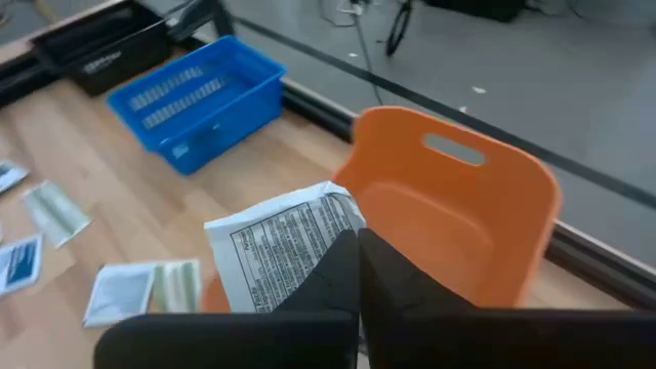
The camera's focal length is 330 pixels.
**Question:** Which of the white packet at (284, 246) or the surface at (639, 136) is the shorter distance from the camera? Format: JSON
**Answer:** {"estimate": "white packet at (284, 246)"}

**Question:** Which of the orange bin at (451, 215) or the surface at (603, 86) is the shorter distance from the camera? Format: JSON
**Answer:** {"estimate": "orange bin at (451, 215)"}

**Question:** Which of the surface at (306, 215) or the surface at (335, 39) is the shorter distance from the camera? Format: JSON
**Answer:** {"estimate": "surface at (306, 215)"}

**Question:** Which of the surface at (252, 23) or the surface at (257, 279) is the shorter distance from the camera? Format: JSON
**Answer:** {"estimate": "surface at (257, 279)"}

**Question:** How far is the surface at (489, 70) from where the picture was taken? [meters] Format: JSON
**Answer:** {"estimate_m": 1.72}

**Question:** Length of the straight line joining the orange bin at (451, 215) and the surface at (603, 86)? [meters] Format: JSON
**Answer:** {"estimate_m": 1.86}

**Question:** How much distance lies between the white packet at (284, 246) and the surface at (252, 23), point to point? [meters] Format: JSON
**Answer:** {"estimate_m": 2.46}

